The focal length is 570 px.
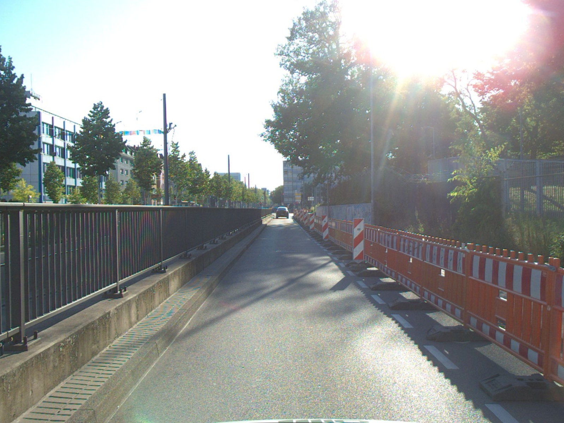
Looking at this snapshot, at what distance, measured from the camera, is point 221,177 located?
77.7 meters

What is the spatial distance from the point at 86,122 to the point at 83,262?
23146 millimetres

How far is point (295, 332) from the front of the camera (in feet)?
24.2

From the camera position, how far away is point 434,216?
23.7 metres

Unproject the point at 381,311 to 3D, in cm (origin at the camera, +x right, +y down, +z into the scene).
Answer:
(154, 147, 876)

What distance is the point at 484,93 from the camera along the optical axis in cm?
3770

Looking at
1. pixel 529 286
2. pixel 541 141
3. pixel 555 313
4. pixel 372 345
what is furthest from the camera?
pixel 541 141

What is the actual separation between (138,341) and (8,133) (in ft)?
45.6

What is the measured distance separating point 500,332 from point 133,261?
446cm

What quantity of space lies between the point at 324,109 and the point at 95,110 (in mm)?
26749

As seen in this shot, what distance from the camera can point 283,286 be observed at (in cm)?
1158

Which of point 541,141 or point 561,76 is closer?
point 561,76

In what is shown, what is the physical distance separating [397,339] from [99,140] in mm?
23033

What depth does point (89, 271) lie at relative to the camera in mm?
5623

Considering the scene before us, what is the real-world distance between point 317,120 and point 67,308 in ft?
153

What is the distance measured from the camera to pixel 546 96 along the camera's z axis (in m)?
36.5

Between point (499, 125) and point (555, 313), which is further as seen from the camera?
point (499, 125)

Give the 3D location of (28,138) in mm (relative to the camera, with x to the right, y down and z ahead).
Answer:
(-7786, -2150, 17664)

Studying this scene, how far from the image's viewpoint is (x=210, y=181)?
67531mm

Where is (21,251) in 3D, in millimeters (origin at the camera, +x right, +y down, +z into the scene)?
(-1883, 279, 4157)

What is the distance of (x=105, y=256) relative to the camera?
6.25 m

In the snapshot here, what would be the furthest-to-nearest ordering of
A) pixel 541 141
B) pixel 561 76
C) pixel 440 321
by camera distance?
pixel 541 141 → pixel 561 76 → pixel 440 321

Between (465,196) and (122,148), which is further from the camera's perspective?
(122,148)
